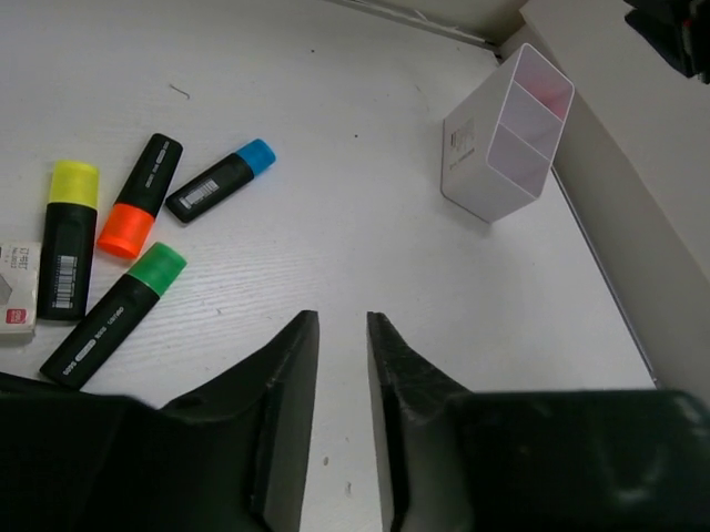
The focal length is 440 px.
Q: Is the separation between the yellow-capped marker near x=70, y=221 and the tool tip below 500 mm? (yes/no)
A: Yes.
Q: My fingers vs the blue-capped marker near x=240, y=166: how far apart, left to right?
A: Left: 90 mm.
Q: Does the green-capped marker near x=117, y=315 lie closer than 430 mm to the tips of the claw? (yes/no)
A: Yes.
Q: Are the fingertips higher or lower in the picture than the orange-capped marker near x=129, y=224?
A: Lower.
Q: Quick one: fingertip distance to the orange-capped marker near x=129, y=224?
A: About 206 mm.
